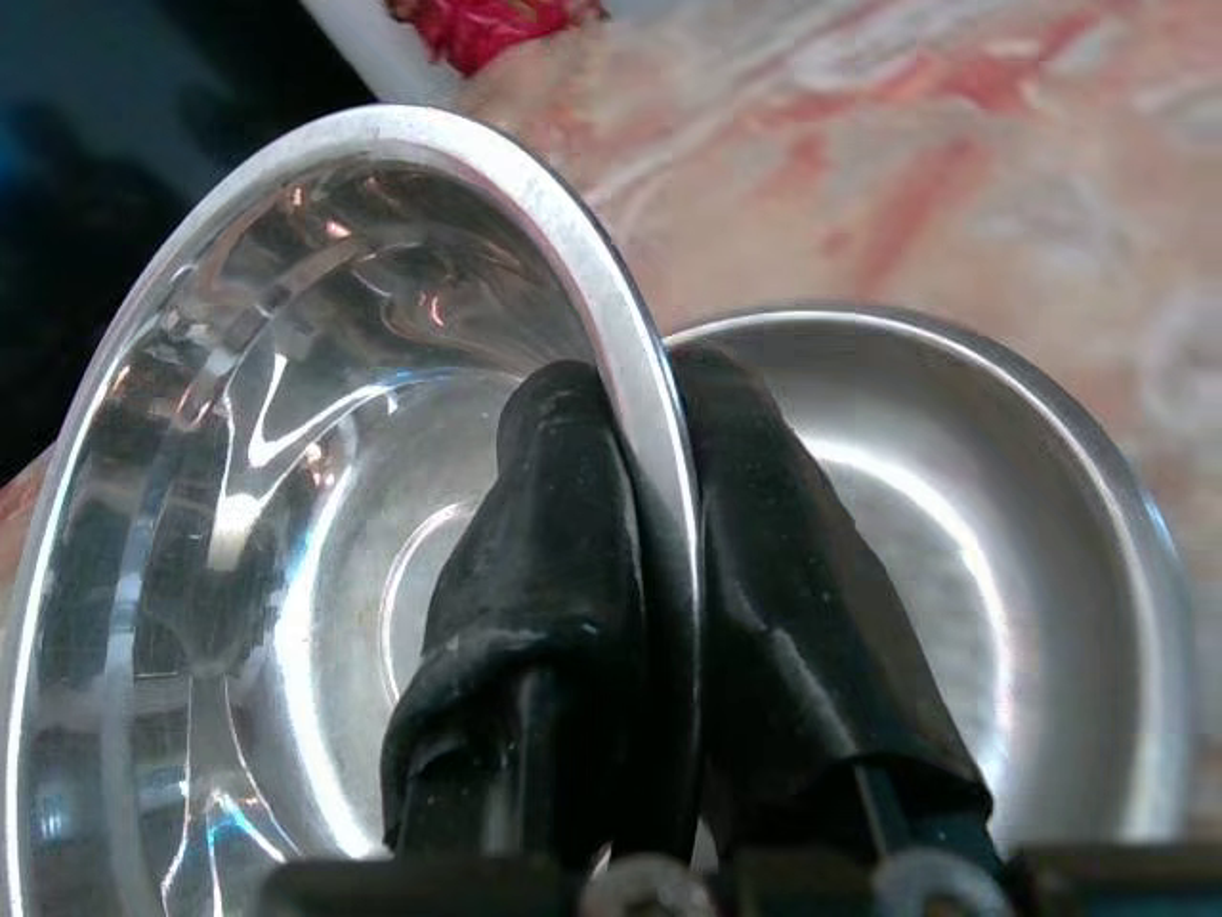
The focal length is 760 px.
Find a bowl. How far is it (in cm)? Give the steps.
Location: (1020, 539)
Edge pixels: (833, 306), (1177, 827)
Span in pixels = sqrt((1177 - 833)^2 + (827 - 306)^2) = 624 px
Actual span: about 12.7 cm
Distance = focal length * actual span / span in pixels = 760 * 12.7 / 624 = 15.5 cm
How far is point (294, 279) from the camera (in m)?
0.142
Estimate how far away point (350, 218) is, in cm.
12.7
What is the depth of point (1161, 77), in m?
0.235
